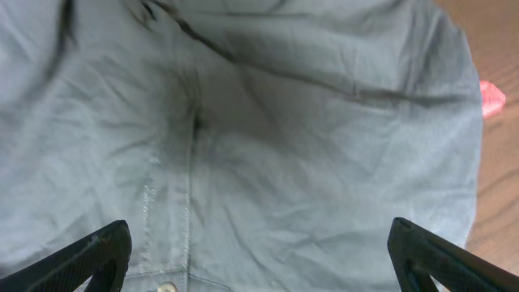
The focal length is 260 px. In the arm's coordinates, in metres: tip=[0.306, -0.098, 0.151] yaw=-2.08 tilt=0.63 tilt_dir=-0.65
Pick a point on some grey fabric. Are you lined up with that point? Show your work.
Grey fabric: at (258, 151)
Going straight down, the gripper lands at: (239, 213)
Offset right in the image: about 0.016 m
Offset up in the image: about 0.061 m
Image right, in the arm's axes = (cos(yaw), sin(yaw)) = (cos(-2.08), sin(-2.08)) = (-0.487, -0.873)
Image up, in the arm's axes = (-sin(yaw), cos(yaw)) = (0.873, -0.487)
Move = offset right * image right + offset up * image up = 0.016 * (-0.487, -0.873) + 0.061 * (0.873, -0.487) = (0.045, -0.044) m
Target = tip + move = (0.306, -0.098) + (0.045, -0.044) = (0.351, -0.142) m
Length of the move = sqrt(0.045^2 + (-0.044)^2) = 0.063 m
Lined up (within 0.02 m)? 0.063 >= 0.02, so no
